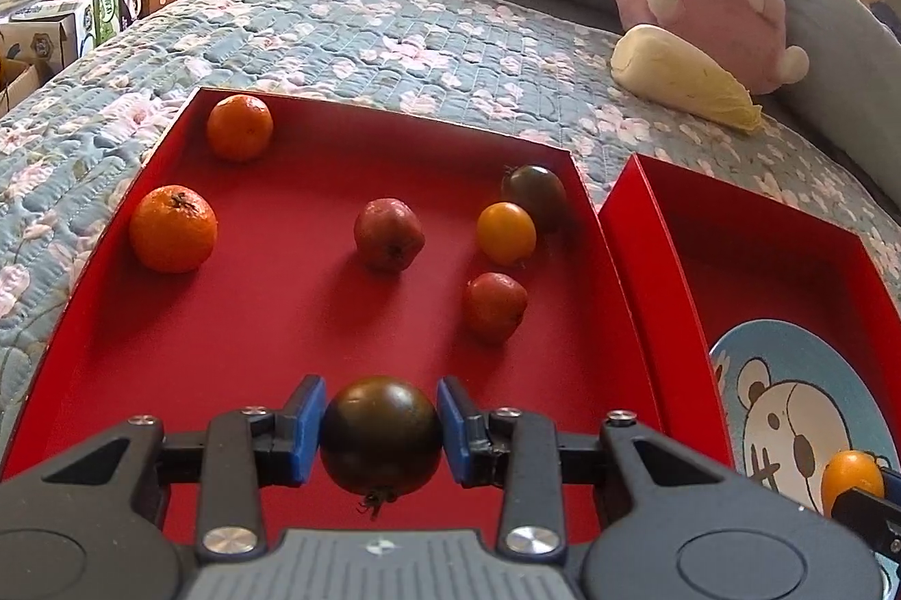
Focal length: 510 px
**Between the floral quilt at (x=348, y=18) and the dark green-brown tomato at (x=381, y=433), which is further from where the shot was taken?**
the floral quilt

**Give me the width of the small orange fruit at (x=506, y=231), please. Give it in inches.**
1.2 inches

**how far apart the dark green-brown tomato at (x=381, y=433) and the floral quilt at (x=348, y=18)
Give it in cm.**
45.1 centimetres

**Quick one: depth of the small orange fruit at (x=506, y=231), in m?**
0.256 metres

